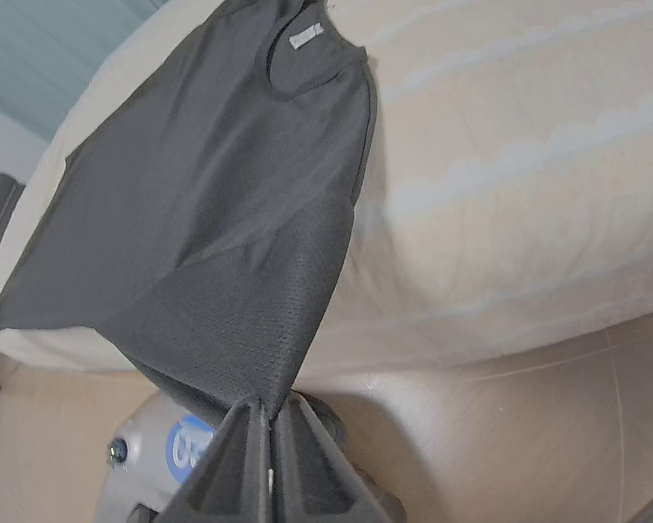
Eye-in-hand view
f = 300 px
camera range to the surface at 445,8:
18.6 cm.
depth at the surface at 248,307:
13.0 cm.
the surface at 445,8 / the surface at 212,123 distance:
21.4 cm.
straight-line distance the surface at 505,293 to the surface at 19,33:
253.5 cm.
the surface at 212,123 distance from viewpoint:
23.5 cm.
